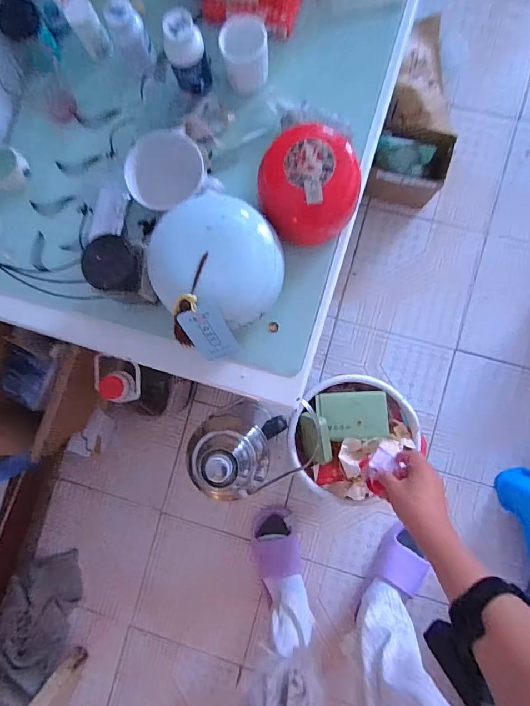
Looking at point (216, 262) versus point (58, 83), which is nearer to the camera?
point (216, 262)

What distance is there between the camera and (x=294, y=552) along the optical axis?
0.948 meters

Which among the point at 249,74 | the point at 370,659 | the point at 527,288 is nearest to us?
the point at 249,74

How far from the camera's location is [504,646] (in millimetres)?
328

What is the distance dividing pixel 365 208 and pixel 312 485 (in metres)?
0.668

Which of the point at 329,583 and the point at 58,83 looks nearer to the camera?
the point at 58,83

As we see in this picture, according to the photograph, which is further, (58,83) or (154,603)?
(154,603)

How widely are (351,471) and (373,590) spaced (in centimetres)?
38.3

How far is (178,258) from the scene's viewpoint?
47.1 cm

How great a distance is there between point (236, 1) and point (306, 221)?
0.336 meters

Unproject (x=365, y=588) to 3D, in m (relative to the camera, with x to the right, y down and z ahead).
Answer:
(0.237, 0.553, 0.936)

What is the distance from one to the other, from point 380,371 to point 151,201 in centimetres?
66.0

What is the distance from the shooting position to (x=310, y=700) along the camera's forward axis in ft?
1.414

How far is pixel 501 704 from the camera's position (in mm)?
319

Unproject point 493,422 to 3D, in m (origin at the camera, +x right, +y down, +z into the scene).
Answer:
(0.548, 0.166, 0.957)

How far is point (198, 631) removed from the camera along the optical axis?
97.4cm

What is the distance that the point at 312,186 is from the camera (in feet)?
1.560

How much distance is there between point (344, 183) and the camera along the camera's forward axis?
50.2 centimetres

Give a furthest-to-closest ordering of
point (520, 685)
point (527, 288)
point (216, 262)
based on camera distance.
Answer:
point (527, 288) > point (216, 262) > point (520, 685)

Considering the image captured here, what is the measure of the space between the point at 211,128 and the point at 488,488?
963 mm

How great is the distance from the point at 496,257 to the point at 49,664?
1479 millimetres

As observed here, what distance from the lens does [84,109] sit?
60.9cm

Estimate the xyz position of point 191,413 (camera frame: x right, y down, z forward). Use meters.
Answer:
(-0.189, 0.155, 1.015)
